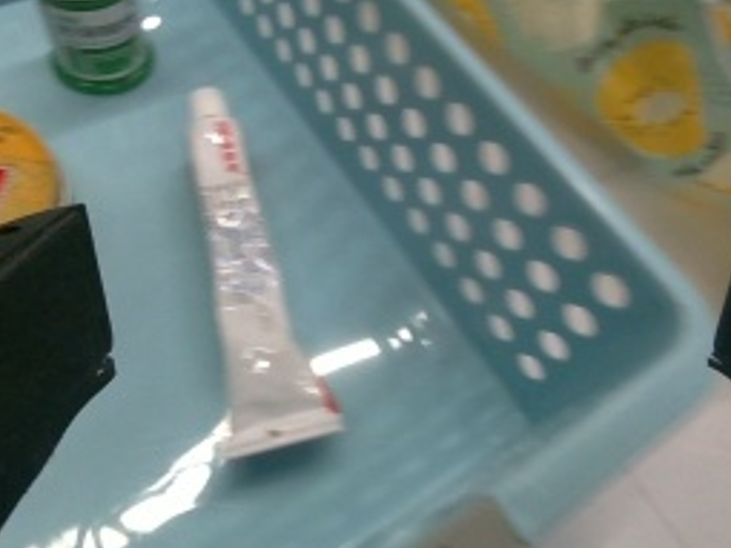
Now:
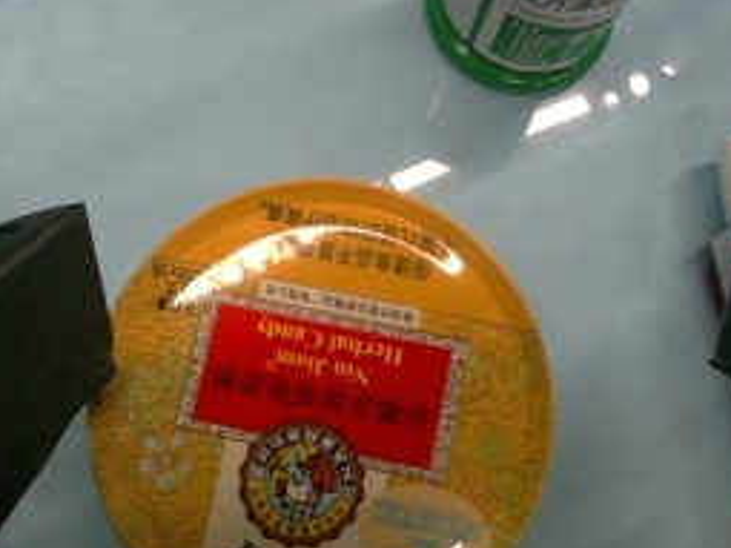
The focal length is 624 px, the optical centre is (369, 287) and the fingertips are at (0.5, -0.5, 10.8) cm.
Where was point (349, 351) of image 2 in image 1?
out of view
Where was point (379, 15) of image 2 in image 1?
[21, 66]
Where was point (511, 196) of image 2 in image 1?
[92, 139]
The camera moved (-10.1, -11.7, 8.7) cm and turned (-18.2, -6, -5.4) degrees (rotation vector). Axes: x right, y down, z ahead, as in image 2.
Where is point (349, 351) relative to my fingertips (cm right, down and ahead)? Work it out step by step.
Same point in image 1: out of view, so can't triangulate
Depth ≈ 9.5 cm
Right of the camera = (x - centre x) · depth / focal length = (349 - 369) · 9.5 / 624 = -0.3 cm
Down from the camera = (y - centre y) · depth / focal length = (351 - 287) · 9.5 / 624 = 1.0 cm
Offset = (right, down, depth) - fingertips = (-0.3, 1.0, 9.5) - (0.5, -0.5, 10.8) = (-0.8, 1.5, -1.3) cm
Is that point where the fingertips would close? yes
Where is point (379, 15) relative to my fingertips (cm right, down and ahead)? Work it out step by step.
Same point in image 1: (21, 66)
Lens distortion: small
With the camera's turn undone = (21, 66) rotated by (18.2, 6, 5.4) degrees = (80, -210)
Parallax in x = 80 - 379 = -299 px
Pixels from centre = 80 - 369 = -289 px
Depth = (focal length · move right - pixels from centre · move ahead) / parallax = (624 · (-10.1) - (-289) · 8.7) / (-299) = (-6302.4 - (-2514.3)) / (-299) = -3788.1 / (-299) = 12.7 cm
Right of the camera = (x - centre x) · depth / focal length = (379 - 369) · 12.7 / 624 = 0.2 cm
Down from the camera = (y - centre y) · depth / focal length = (15 - 287) · 12.7 / 624 = -5.5 cm
Offset = (right, down, depth) - fingertips = (0.2, -5.5, 12.7) - (0.5, -0.5, 10.8) = (-0.3, -5.0, 1.9) cm
Is that point where the fingertips would close? no
